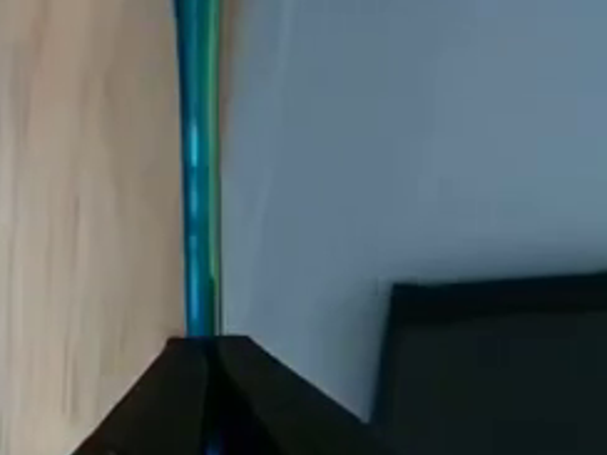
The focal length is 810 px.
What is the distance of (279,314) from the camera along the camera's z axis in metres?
0.21

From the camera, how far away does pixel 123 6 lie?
0.553ft

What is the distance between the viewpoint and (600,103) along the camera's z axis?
208mm

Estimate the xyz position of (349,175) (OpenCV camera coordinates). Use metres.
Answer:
(0.010, -0.012, 0.198)

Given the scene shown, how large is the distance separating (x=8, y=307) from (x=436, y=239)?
0.11m

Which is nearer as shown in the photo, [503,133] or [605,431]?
[503,133]

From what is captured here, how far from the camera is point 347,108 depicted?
190 mm

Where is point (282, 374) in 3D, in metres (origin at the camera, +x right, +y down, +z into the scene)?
(-0.003, 0.017, 0.093)

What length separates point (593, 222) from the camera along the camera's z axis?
0.731 feet

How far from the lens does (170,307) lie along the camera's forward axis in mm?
206

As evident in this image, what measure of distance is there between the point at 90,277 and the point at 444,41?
0.10 meters

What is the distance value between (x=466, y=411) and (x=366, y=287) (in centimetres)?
4.7

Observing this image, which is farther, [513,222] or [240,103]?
[513,222]

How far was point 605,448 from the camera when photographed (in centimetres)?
24.7

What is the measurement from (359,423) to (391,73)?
4.80 inches

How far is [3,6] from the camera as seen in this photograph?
161mm

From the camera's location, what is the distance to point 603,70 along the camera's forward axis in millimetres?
204

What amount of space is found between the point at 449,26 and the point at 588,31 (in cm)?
3.3

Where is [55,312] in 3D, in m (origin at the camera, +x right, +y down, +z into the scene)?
(-0.063, 0.022, 0.198)
